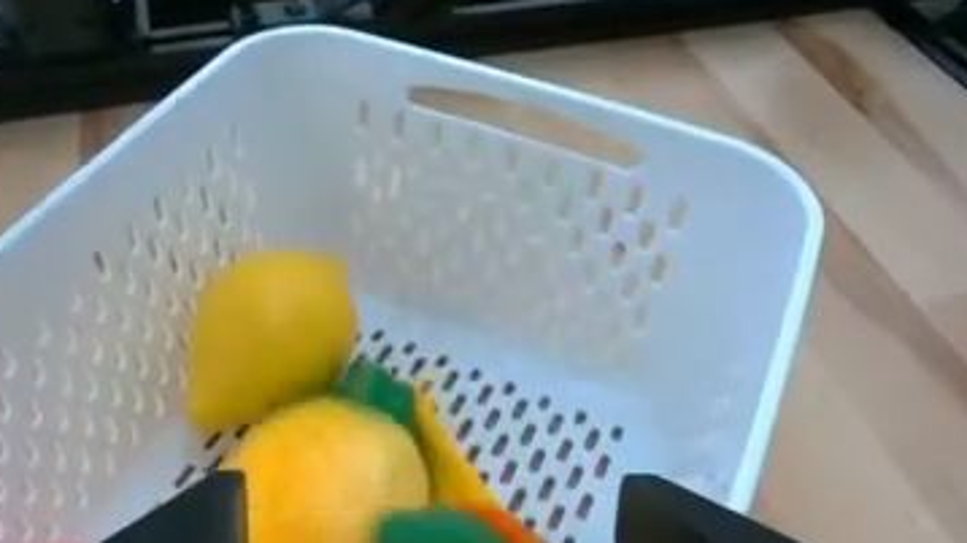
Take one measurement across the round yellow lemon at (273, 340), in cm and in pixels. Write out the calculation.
True size ~ 4.4 cm
Endpoints: (190, 340), (355, 340)
Apparent size = 355 - 190 = 165 px
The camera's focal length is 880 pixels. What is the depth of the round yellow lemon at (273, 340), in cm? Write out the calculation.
Depth = focal length * true size / apparent size = 880 * 4.4 / 165 = 23.5 cm
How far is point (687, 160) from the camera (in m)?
0.206
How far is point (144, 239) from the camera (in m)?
0.214
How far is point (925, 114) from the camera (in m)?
0.351
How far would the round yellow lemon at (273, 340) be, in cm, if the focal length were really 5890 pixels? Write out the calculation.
Depth = focal length * true size / apparent size = 5890 * 4.4 / 165 = 157.1 cm
